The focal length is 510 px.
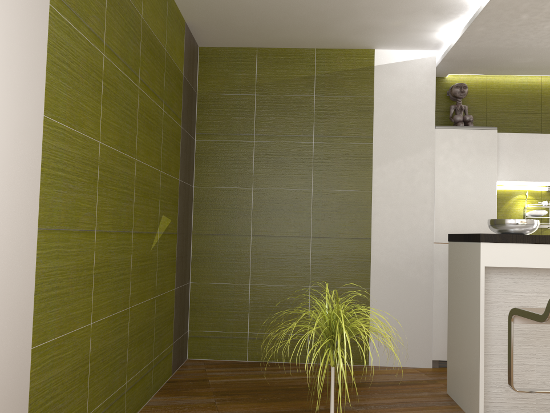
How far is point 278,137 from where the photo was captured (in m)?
4.45

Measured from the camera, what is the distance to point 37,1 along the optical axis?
5.90 feet

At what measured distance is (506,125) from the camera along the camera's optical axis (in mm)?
4835

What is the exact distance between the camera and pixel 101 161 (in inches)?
94.6

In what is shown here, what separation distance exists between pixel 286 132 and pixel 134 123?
183cm

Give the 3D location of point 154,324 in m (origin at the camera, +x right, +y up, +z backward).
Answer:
(-0.80, -0.78, -3.36)

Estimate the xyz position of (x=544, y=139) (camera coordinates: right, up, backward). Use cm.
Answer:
(240, 59, -448)

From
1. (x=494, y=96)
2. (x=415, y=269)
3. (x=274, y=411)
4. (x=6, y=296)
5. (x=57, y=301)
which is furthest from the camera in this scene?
(x=494, y=96)

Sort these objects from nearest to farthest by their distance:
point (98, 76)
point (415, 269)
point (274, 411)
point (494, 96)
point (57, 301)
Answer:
1. point (57, 301)
2. point (98, 76)
3. point (274, 411)
4. point (415, 269)
5. point (494, 96)

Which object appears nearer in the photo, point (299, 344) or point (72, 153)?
point (72, 153)

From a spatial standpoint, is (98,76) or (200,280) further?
(200,280)

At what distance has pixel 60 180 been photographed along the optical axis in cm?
199

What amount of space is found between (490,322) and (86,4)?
9.41 feet

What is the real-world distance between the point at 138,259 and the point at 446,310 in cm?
268

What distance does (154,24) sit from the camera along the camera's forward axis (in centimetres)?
320

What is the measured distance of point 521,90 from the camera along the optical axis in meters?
4.85

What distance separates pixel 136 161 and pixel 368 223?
7.26 ft

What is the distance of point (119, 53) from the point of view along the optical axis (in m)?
2.60

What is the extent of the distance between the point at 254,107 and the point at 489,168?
2113 mm

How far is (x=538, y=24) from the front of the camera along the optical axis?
3.66 metres

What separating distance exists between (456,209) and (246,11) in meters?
2.38

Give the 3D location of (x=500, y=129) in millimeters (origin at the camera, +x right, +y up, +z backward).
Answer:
(2168, 740, -4837)

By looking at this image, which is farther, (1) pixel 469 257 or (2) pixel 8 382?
(1) pixel 469 257
